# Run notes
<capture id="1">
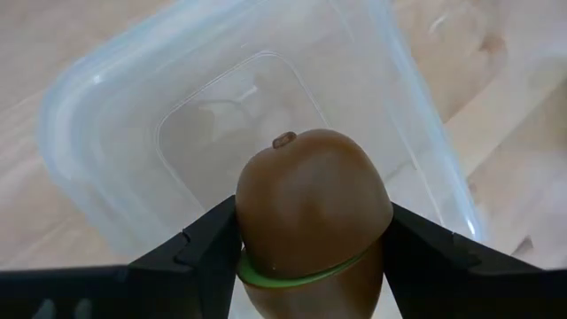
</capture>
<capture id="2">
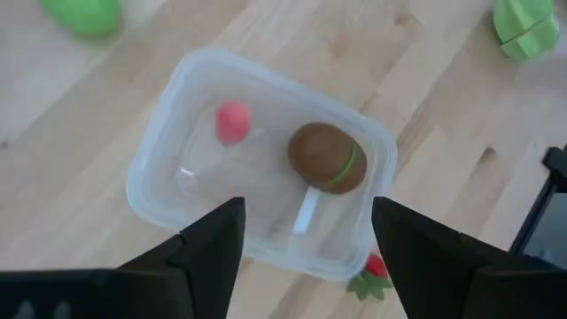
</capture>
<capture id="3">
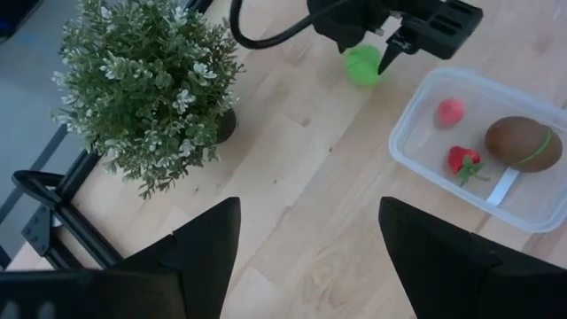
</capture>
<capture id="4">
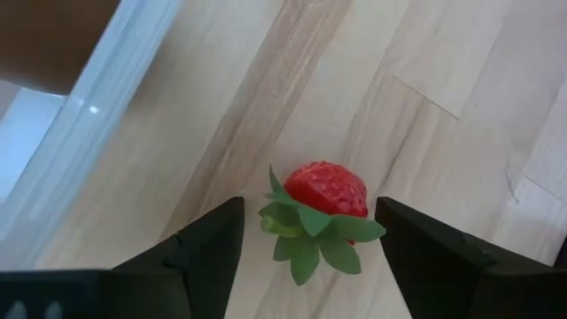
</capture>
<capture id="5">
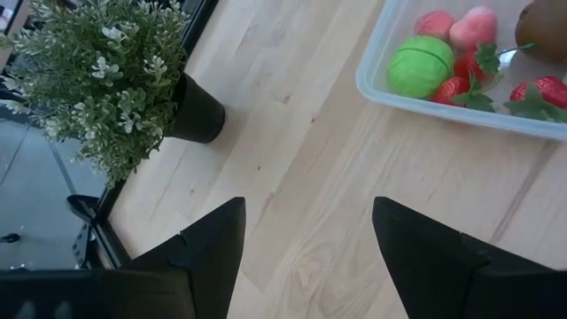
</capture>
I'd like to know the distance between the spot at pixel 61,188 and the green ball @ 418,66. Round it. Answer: 131 in
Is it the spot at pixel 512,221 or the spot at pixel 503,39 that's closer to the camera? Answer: the spot at pixel 512,221
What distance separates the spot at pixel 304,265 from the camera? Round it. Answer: 11 in
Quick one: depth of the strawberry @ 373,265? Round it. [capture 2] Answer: 10 in
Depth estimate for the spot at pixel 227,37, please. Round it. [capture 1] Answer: 5 in
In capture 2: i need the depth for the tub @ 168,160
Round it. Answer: 9 in
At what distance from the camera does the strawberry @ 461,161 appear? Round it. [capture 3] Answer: 12 in
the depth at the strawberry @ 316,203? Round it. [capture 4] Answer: 4 in
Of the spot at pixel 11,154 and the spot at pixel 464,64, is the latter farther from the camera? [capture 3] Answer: no
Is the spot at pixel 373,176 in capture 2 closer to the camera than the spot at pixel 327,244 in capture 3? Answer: yes
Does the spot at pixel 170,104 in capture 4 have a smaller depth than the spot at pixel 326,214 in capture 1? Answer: no
